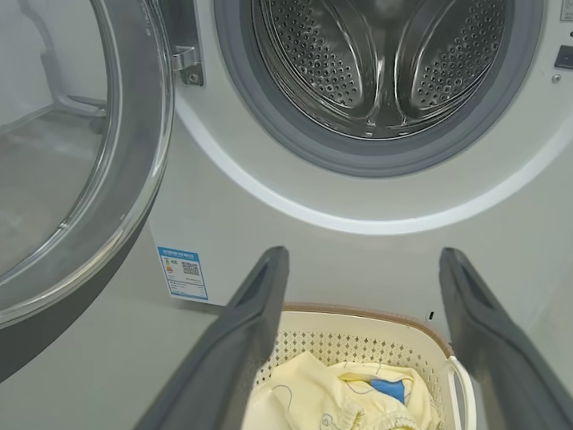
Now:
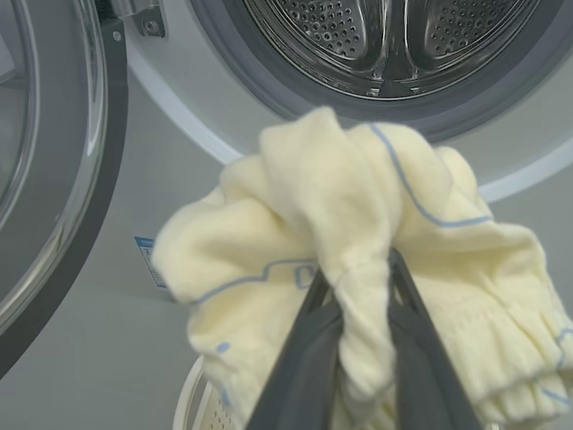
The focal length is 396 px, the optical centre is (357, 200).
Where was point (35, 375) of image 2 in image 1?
[57, 368]
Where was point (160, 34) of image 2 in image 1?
[200, 83]
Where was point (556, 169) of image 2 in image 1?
[505, 197]
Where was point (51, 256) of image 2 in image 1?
[127, 229]
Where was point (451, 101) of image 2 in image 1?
[421, 141]
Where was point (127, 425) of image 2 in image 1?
[137, 413]
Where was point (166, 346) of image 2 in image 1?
[174, 347]
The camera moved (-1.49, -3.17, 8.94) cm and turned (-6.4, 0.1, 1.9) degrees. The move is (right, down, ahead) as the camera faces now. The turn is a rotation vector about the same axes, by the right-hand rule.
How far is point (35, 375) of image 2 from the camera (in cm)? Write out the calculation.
Same point in image 1: (57, 368)
Lens distortion: too large to triangulate
Estimated depth ≈ 49.1 cm
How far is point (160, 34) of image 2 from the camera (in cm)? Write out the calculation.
Same point in image 1: (200, 83)
Lens distortion: small
Corrected for the turn = (200, 83) rotated by (6.4, -0.1, -1.9) degrees = (188, 39)
Parallax in x = 188 - 160 = 28 px
Pixels from centre = 188 - 357 = -169 px
Depth = (focal length × move right - pixels from centre × move ahead) / parallax = (396 × (-1.49) - (-169) × 8.94) / 28 = (-590.04 - (-1510.86)) / 28 = 920.82 / 28 = 32.9 cm
